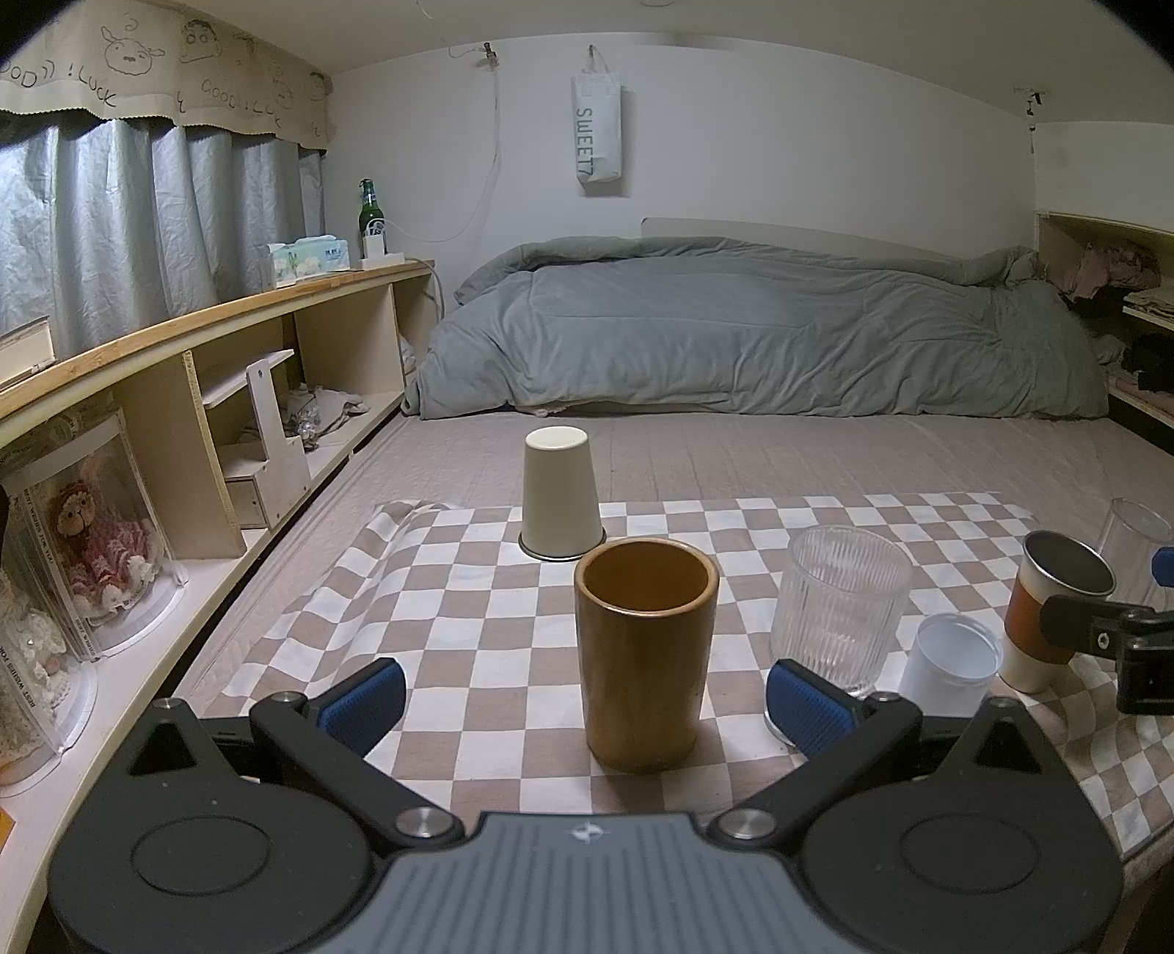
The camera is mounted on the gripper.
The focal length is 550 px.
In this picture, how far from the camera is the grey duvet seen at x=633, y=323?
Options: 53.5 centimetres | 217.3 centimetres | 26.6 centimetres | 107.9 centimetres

107.9 centimetres

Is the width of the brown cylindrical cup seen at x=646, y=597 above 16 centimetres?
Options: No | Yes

No

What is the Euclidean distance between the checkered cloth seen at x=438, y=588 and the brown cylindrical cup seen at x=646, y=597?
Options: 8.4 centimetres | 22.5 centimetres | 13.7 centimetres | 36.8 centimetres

22.5 centimetres

